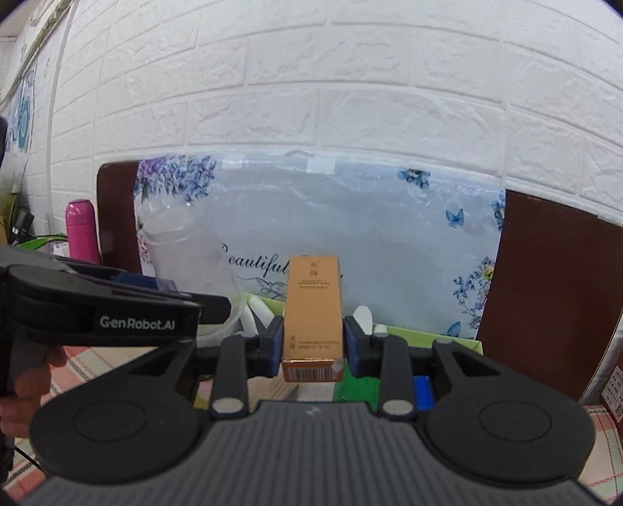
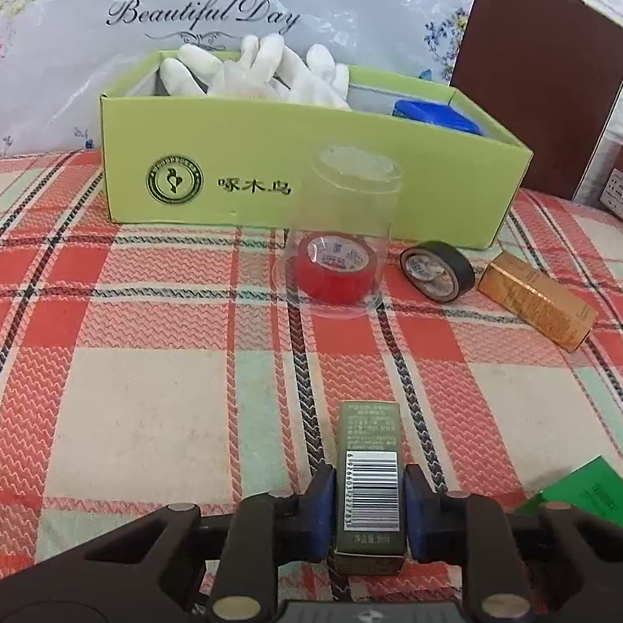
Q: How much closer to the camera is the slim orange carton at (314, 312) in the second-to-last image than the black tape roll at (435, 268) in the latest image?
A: 0.133m.
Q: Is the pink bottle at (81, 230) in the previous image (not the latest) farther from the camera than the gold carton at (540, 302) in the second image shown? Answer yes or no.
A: Yes.
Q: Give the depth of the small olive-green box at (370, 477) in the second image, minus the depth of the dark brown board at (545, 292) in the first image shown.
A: -0.087m.
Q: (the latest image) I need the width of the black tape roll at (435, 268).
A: 0.037m.
